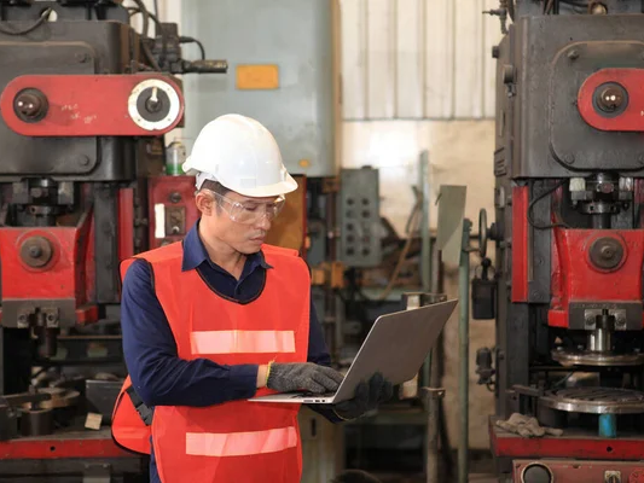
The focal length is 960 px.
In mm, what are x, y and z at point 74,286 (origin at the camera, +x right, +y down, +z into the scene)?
(-763, 140, 2962)

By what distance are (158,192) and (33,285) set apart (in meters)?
0.51

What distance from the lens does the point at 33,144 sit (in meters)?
2.96

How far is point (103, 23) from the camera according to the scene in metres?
3.00

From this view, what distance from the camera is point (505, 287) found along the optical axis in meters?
3.16

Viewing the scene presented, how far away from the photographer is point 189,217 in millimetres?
3160

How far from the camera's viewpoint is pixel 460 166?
16.1 ft

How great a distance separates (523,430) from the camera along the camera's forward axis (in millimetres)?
2870

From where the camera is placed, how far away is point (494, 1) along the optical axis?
4797 millimetres

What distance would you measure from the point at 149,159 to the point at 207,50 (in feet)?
3.09

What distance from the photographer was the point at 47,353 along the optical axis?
310 cm

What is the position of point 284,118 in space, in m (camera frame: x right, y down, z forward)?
(-0.16, -0.52, 4.04)

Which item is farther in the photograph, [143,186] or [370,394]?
[143,186]

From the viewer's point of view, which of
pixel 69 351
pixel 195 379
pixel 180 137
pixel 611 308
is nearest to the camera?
pixel 195 379

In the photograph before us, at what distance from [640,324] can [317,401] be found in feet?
4.68

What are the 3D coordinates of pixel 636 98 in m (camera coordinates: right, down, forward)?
(0.91, -0.42, 2.79)

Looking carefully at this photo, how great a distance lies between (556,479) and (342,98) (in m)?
2.61

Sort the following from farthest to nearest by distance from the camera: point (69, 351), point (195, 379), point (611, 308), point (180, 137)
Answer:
point (180, 137) > point (69, 351) > point (611, 308) > point (195, 379)

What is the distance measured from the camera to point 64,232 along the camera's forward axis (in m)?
2.96

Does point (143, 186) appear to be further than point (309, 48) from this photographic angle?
No

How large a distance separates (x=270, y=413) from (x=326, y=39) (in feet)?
7.70

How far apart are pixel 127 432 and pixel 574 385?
1.84 m
